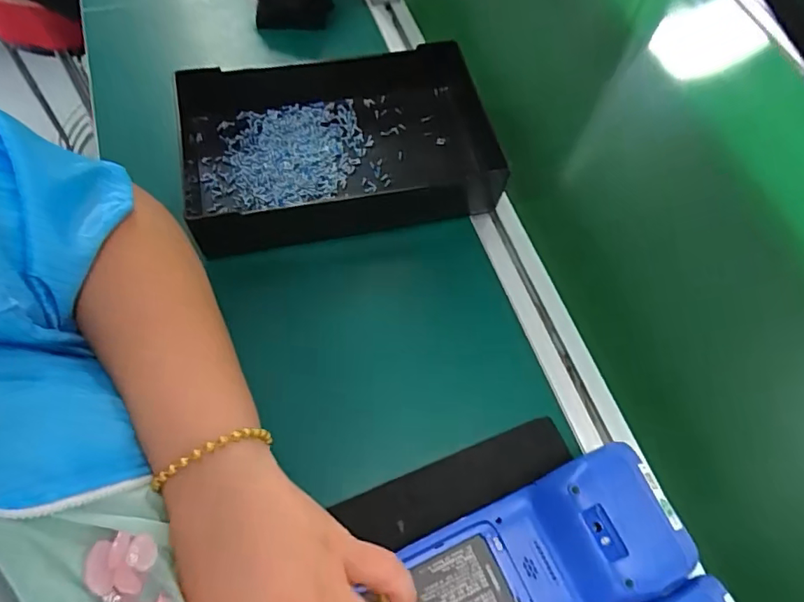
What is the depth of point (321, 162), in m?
0.447
